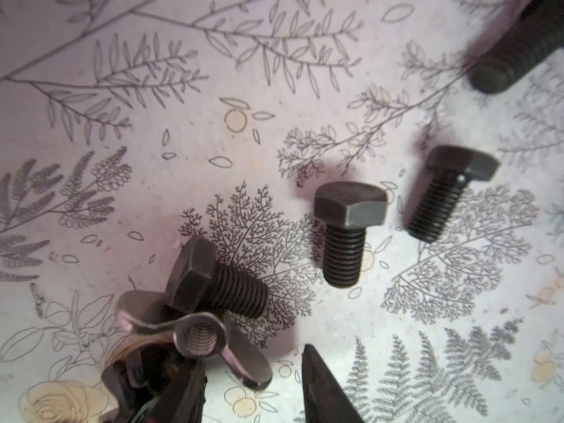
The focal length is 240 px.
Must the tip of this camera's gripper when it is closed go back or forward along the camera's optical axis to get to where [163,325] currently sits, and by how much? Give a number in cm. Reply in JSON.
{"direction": "back", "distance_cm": 2.0}

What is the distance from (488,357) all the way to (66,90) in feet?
0.680

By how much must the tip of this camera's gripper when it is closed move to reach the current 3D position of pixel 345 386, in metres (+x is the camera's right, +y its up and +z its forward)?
(0.041, -0.023, 0.022)

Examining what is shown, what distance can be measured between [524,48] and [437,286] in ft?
0.275

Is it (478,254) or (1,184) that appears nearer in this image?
(1,184)

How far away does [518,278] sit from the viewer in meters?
0.121

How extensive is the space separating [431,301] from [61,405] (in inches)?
6.50

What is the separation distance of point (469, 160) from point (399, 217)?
0.028 meters

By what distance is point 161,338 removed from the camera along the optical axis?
89mm

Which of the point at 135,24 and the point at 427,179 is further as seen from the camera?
the point at 427,179

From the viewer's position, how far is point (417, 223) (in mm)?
96

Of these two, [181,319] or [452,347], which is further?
[452,347]

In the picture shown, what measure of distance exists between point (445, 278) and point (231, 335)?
0.096 m

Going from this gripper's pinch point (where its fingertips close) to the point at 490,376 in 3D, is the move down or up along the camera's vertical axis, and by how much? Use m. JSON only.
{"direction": "down", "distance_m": 0.023}

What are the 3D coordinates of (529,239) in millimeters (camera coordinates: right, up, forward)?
(108, -12, 118)

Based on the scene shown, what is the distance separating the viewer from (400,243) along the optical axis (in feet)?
0.345

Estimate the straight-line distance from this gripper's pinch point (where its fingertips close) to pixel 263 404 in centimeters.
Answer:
3.2

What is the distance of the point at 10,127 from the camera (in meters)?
0.067

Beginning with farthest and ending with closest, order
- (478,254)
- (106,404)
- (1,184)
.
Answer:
(478,254), (106,404), (1,184)

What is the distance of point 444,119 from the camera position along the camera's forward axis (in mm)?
99

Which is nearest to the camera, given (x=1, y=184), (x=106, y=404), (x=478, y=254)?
(x=1, y=184)

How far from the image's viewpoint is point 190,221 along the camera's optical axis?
8.4 centimetres

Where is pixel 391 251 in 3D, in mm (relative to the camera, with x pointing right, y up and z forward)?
(45, -16, 105)

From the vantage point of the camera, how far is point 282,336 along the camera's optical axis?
0.101m

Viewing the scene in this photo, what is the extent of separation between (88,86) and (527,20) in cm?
14.1

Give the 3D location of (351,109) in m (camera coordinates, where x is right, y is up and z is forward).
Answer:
(0.024, 0.034, 0.090)

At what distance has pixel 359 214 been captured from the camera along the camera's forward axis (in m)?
0.074
